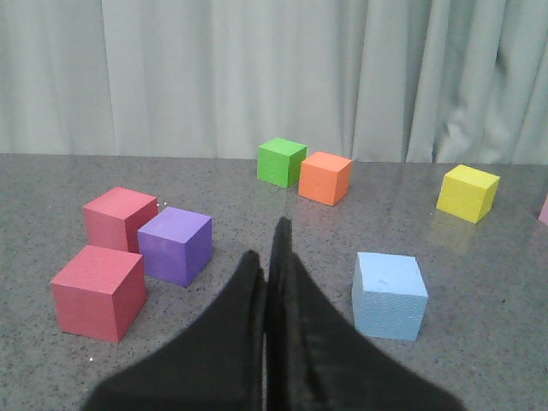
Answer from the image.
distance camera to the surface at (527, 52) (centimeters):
75
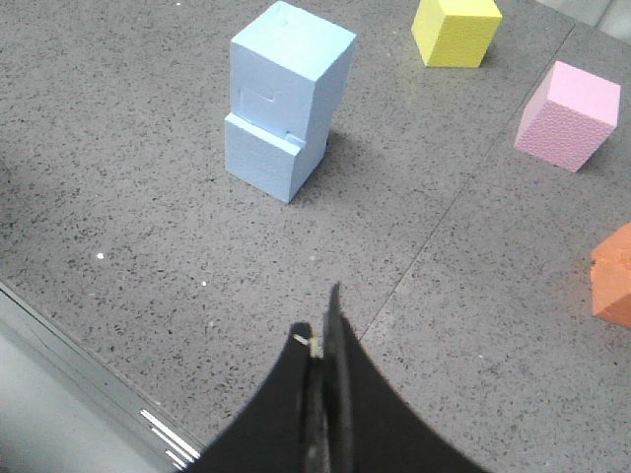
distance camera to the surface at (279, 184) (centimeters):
37
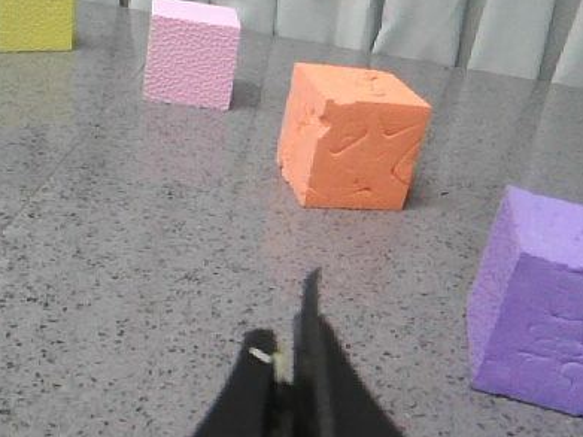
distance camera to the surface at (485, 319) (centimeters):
28
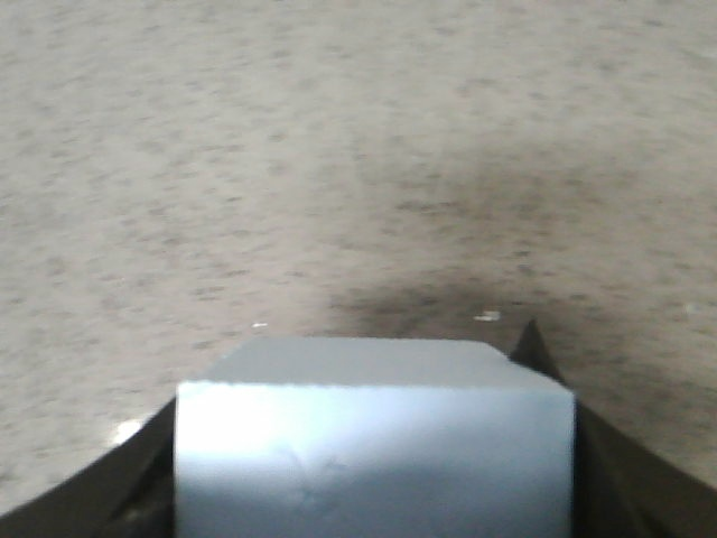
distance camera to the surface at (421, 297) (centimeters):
19
